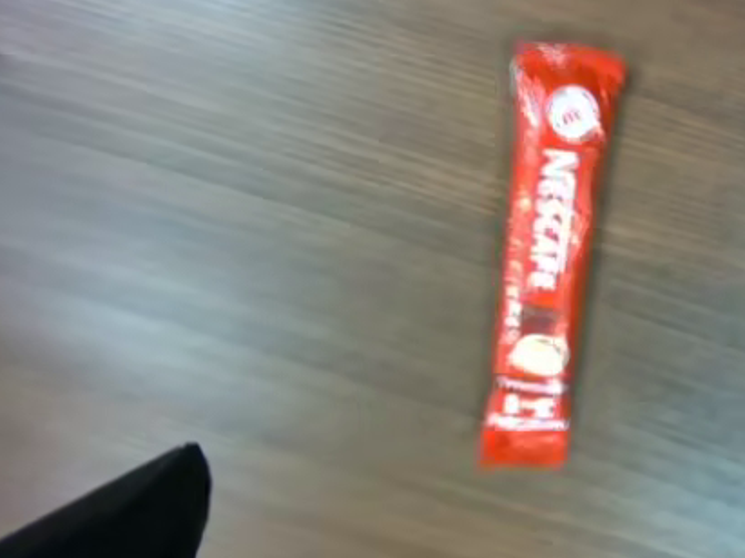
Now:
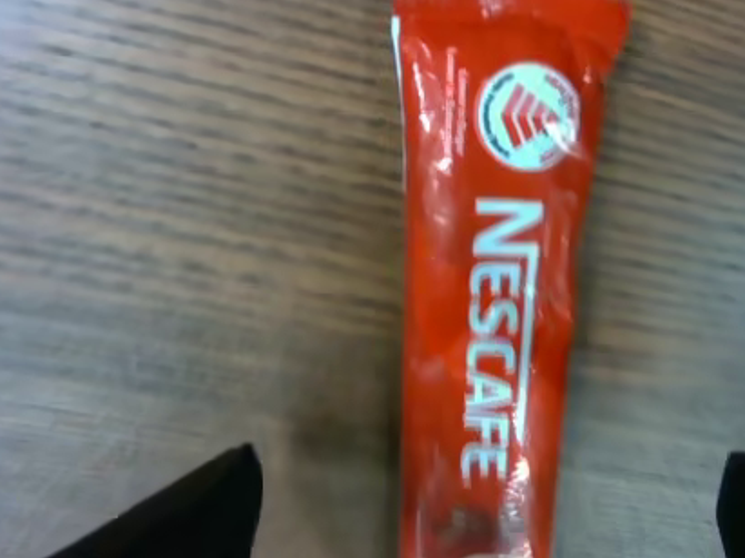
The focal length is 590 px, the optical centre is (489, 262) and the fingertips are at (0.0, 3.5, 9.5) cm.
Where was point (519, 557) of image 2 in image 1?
[559, 340]
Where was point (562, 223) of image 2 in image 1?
[588, 164]
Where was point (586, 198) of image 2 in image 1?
[603, 153]
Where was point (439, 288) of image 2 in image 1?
[524, 189]
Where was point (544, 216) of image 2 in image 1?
[578, 160]
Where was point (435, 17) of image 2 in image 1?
[534, 63]
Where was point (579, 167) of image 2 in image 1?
[597, 137]
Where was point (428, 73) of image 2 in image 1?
[528, 90]
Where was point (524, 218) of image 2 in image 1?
[568, 160]
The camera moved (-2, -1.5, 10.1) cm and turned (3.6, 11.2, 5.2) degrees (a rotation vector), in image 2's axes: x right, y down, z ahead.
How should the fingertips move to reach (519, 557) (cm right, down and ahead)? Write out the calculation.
In image 1: (559, 340)
Lens distortion: small
With the camera's turn undone = (559, 340) rotated by (-3.6, -11.2, -5.2) degrees = (452, 376)
Parallax in y = 376 - 557 = -181 px
Pixels from centre = 376 - 262 = 114 px
Depth = (focal length · move down - pixels from centre · move ahead) / parallax = (590 · (-1.5) - 114 · 10.1) / (-181) = (-885 - 1151.4) / (-181) = -2036.4 / (-181) = 11.3 cm
Right of the camera = (x - centre x) · depth / focal length = (519 - 489) · 11.3 / 590 = 0.6 cm
Down from the camera = (y - centre y) · depth / focal length = (557 - 262) · 11.3 / 590 = 5.7 cm
From the fingertips = (right, down, depth) - fingertips = (0.6, 5.7, 11.3) - (0.0, 3.5, 9.5) = (0.6, 2.2, 1.8) cm
Between the fingers? no
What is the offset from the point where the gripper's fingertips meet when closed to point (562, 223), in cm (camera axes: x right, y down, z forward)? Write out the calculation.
In image 1: (588, 164)
Lens distortion: small
With the camera's turn undone = (588, 164) rotated by (-3.6, -11.2, -5.2) degrees = (464, 200)
Parallax in x = 464 - 562 = -98 px
Pixels from centre = 464 - 489 = -25 px
Depth = (focal length · move right - pixels from centre · move ahead) / parallax = (590 · (-2) - (-25) · 10.1) / (-98) = (-1180 - (-252.5)) / (-98) = -927.5 / (-98) = 9.5 cm
Right of the camera = (x - centre x) · depth / focal length = (562 - 489) · 9.5 / 590 = 1.2 cm
Down from the camera = (y - centre y) · depth / focal length = (223 - 262) · 9.5 / 590 = -0.6 cm
From the fingertips = (right, down, depth) - fingertips = (1.2, -0.6, 9.5) - (0.0, 3.5, 9.5) = (1.2, -4.1, 0.0) cm
Between the fingers? no
